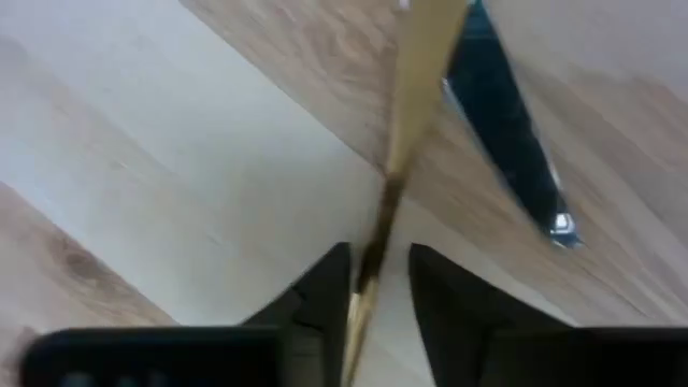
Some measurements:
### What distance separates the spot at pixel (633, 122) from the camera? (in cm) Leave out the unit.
8.9

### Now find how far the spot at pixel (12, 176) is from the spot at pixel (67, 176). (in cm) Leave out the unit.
2.0

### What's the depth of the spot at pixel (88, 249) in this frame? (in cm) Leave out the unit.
11.8

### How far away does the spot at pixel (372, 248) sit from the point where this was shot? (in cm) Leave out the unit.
10.3

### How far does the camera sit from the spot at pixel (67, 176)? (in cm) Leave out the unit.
11.3

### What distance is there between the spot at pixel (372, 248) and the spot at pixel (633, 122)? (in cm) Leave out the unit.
7.7

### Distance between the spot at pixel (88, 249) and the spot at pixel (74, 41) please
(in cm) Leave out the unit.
6.7

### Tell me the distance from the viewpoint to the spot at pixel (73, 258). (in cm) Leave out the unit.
12.0

